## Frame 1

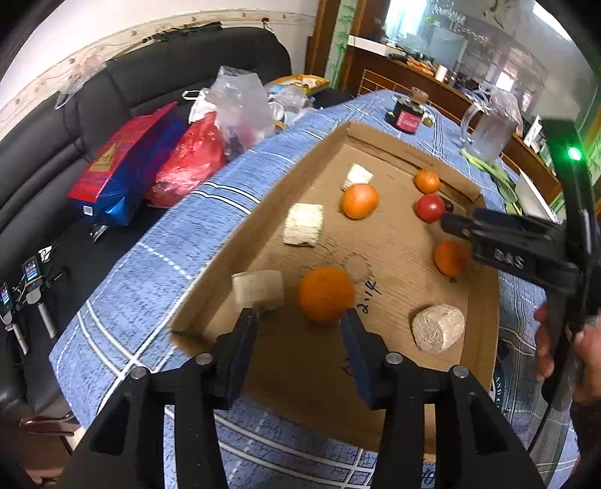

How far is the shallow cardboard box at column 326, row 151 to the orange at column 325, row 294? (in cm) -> 17.1cm
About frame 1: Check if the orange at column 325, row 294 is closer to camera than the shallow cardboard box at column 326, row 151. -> yes
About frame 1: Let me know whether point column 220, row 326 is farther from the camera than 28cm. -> no
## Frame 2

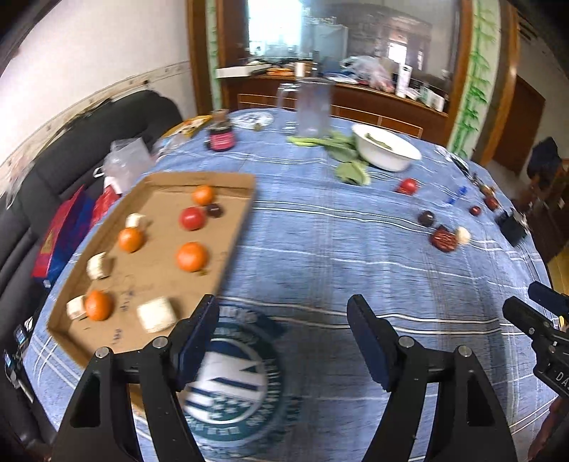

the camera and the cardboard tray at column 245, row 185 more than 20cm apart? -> yes
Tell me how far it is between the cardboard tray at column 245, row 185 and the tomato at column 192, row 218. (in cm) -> 9.0cm
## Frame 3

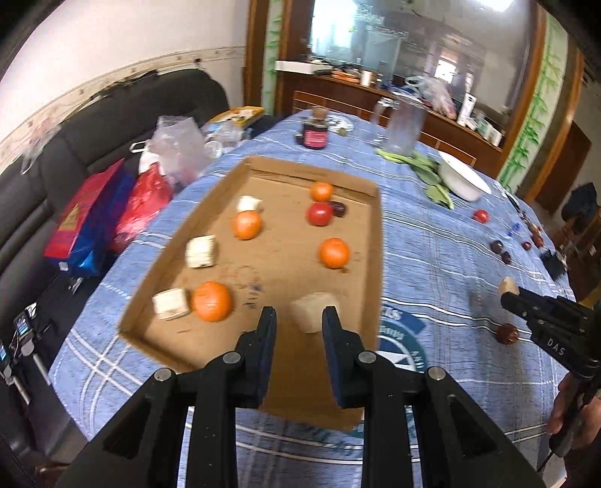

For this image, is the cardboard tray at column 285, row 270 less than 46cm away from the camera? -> yes
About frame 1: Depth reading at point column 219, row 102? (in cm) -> 53.5cm
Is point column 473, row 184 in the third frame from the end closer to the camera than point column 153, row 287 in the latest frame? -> no
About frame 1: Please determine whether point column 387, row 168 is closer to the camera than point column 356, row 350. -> no
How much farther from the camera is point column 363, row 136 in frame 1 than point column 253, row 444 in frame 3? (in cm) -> 13.3cm
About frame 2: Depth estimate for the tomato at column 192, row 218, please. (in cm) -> 25.7cm
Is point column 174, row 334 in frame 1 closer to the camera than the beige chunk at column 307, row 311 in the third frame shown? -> yes
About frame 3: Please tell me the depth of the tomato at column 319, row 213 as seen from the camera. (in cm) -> 27.4cm
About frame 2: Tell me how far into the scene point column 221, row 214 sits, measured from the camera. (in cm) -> 28.8cm
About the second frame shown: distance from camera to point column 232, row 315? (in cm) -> 20.0cm
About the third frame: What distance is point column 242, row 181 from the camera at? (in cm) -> 32.9cm
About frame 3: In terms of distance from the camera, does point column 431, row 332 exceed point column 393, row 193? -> no
